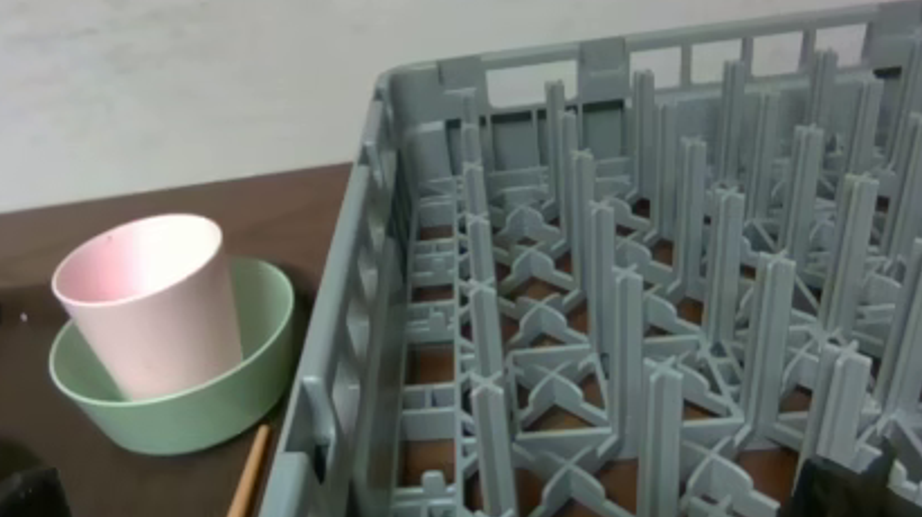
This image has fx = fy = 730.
Input: Would a 10 cm slot accommodate the pink cup at (154, 252) widthwise?
Output: Yep
Input: Can you estimate how far the pink cup at (154, 252) is from the green bowl at (174, 423)?
Output: Around 8.6 cm
Input: Tell me how far into the scene the green bowl at (174, 423) sits, measured from the camera.
Output: Around 31.6 cm
Input: How far back from the lens is the pink cup at (154, 252)?
Output: Around 35.2 cm
